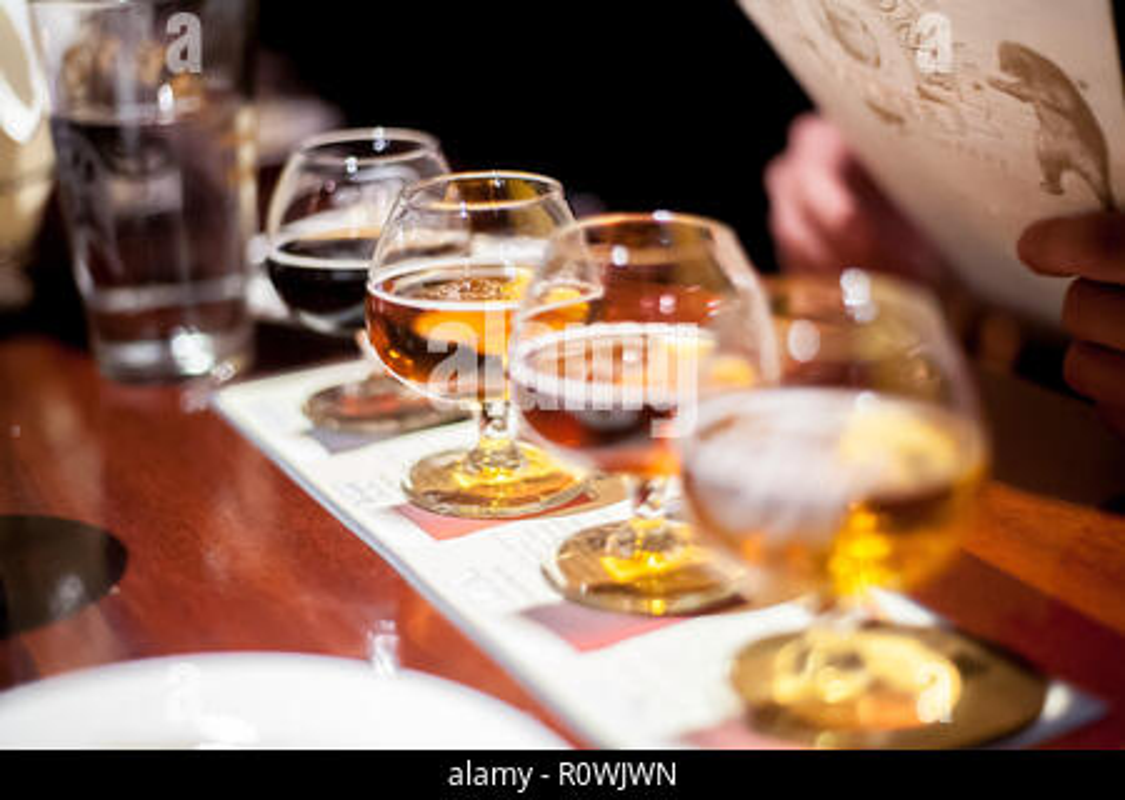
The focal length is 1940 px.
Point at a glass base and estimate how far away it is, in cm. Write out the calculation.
Pixel: (886, 688)
Edge pixels: (731, 681), (1046, 693)
Span in the image = √((1046 − 731)² + (693 − 681)²) = 315 px
Real span ≈ 7.3 cm
Depth = focal length × real span ÷ span in the image = 1940 × 7.3 ÷ 315 = 45.0 cm
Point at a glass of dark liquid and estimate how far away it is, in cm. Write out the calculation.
Pixel: (343, 253)
Edge pixels: (343, 131), (351, 428)
Span in the image = √((351 − 343)² + (428 − 131)²) = 297 px
Real span ≈ 9.4 cm
Depth = focal length × real span ÷ span in the image = 1940 × 9.4 ÷ 297 = 61.4 cm
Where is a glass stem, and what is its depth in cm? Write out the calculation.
Pixel: (496, 438)
Edge pixels: (493, 468), (496, 401)
Span in the image = √((496 − 493)² + (468 − 401)²) = 67 px
Real span ≈ 2.0 cm
Depth = focal length × real span ÷ span in the image = 1940 × 2.0 ÷ 67 = 57.9 cm
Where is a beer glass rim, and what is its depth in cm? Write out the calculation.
Pixel: (641, 221)
Edge pixels: (553, 236), (726, 223)
Span in the image = √((726 − 553)² + (236 − 223)²) = 173 px
Real span ≈ 4.4 cm
Depth = focal length × real span ÷ span in the image = 1940 × 4.4 ÷ 173 = 49.3 cm
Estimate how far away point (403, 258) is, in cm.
54.8
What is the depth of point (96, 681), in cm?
45.7
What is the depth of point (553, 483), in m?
0.56
